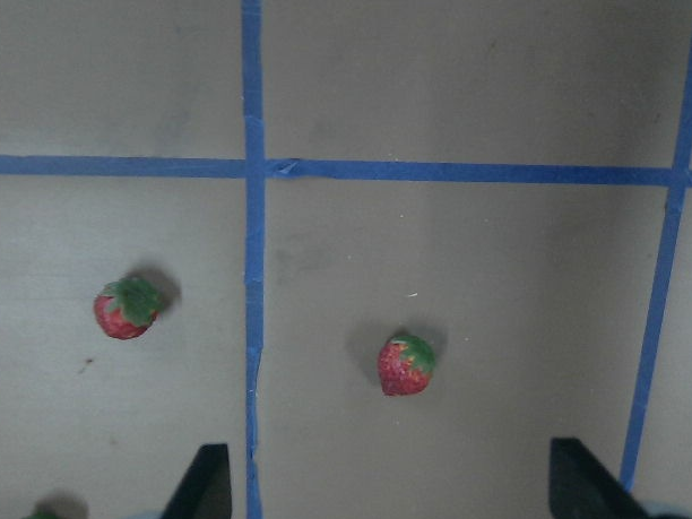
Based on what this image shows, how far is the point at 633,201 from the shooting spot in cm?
29.8

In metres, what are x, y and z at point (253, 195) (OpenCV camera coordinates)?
(-0.049, -0.035, 0.282)

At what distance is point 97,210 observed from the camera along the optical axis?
0.912 ft

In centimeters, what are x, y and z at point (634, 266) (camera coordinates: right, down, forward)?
(16.9, 0.4, 30.6)

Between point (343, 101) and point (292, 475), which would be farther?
point (292, 475)

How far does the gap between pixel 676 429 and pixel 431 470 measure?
0.16 m

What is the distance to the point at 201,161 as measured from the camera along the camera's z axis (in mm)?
276

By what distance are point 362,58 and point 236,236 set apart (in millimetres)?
115

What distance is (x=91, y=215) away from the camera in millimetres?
278

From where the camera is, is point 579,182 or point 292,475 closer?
point 579,182

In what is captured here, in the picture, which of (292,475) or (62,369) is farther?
(292,475)

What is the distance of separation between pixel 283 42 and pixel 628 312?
0.25m

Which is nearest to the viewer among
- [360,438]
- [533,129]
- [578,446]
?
[578,446]

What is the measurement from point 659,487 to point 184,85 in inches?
14.95

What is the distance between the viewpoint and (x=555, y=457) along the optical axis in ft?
0.46

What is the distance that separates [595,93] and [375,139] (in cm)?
12.1

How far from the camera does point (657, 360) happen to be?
1.048ft

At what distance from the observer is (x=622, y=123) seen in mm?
288

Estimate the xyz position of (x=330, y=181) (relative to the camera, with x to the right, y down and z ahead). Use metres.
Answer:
(-0.008, -0.042, 0.284)

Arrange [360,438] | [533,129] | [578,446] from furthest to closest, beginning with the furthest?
[360,438], [533,129], [578,446]

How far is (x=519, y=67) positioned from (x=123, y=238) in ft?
0.75

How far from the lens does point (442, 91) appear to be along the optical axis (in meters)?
0.28

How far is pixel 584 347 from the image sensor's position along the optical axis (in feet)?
1.03
